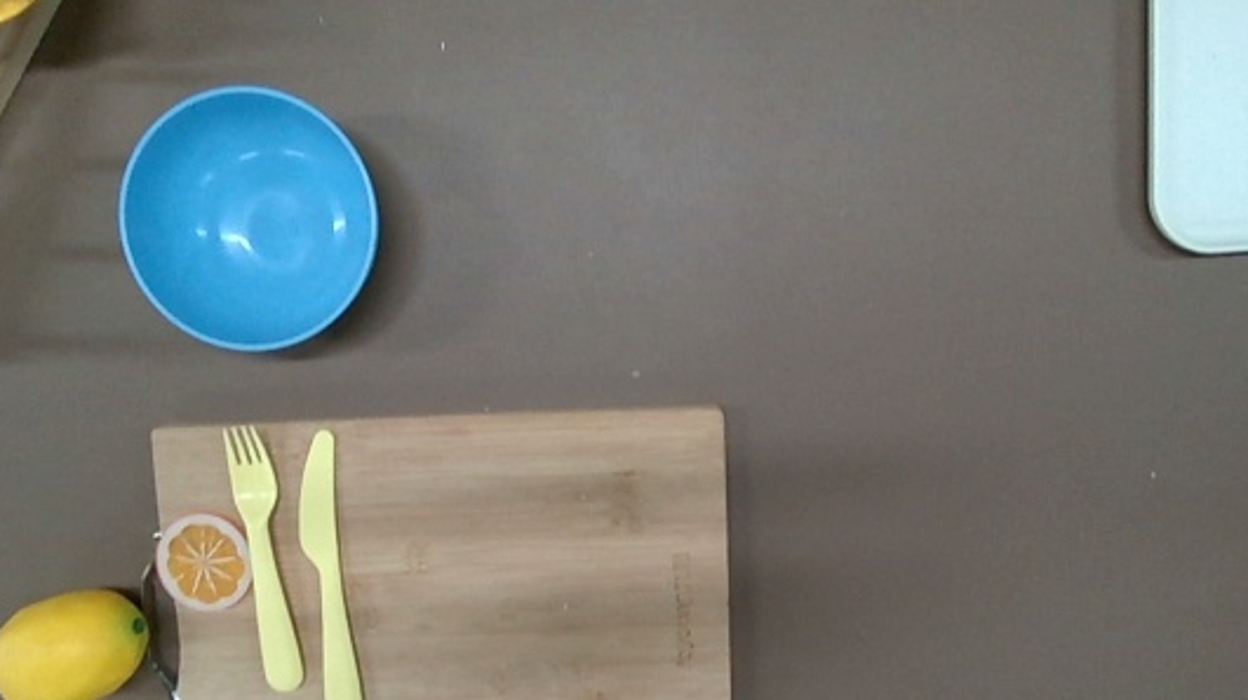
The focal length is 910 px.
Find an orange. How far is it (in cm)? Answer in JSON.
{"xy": [205, 553], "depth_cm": 52.6}
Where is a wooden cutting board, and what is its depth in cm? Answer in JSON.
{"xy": [539, 555], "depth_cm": 52.7}
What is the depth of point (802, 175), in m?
0.52
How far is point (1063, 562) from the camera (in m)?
0.54
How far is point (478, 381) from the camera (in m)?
0.53
